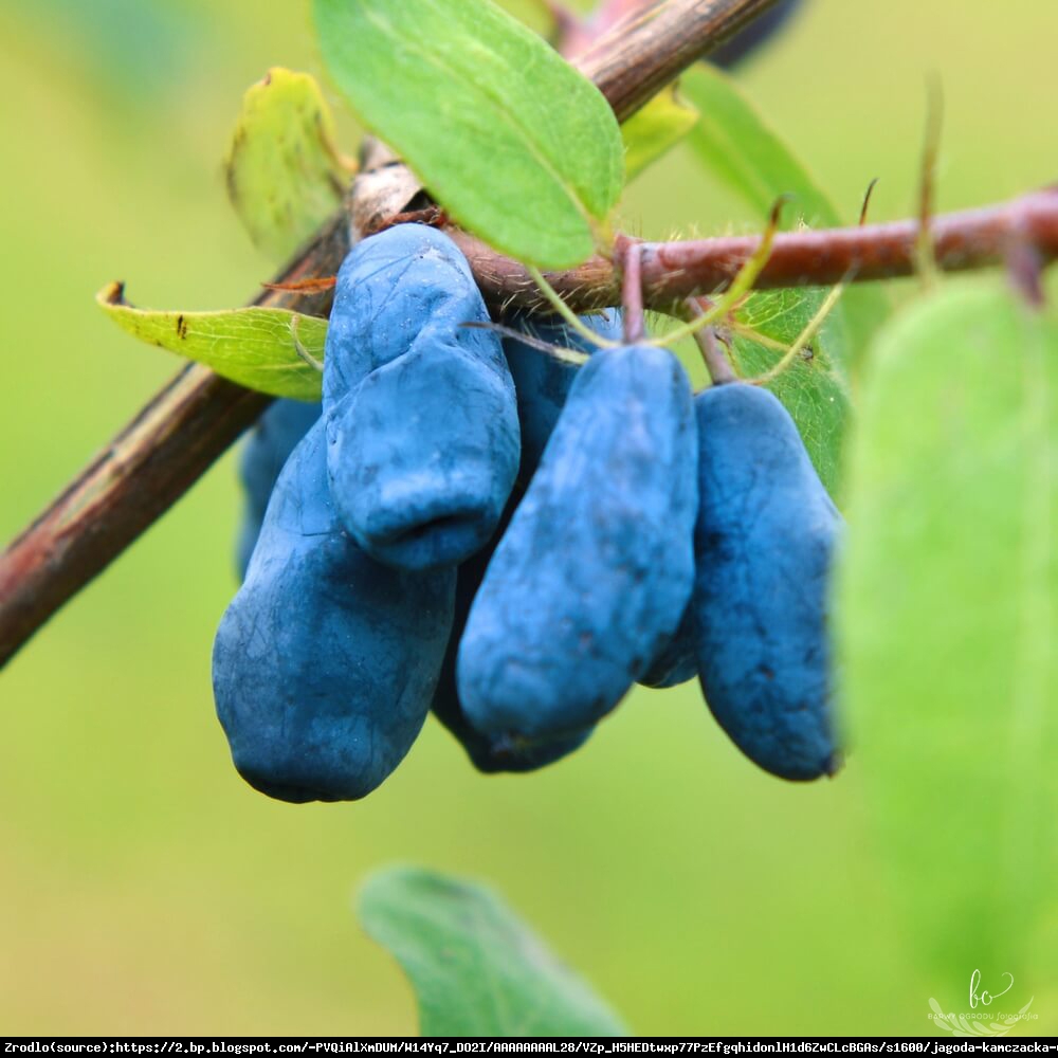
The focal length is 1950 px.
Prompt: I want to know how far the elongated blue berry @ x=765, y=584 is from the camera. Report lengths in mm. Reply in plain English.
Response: The z-distance from the camera to the elongated blue berry @ x=765, y=584 is 91 mm.

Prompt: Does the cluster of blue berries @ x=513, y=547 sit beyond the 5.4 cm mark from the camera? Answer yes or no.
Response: Yes.

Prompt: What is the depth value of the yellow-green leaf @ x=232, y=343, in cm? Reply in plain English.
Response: The camera sees the yellow-green leaf @ x=232, y=343 at a depth of 11 cm.

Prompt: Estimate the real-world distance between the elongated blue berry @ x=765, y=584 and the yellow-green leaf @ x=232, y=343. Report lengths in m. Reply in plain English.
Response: Straight-line distance, the elongated blue berry @ x=765, y=584 to the yellow-green leaf @ x=232, y=343: 0.04 m.

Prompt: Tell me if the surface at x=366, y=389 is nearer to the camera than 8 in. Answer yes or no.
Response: Yes.

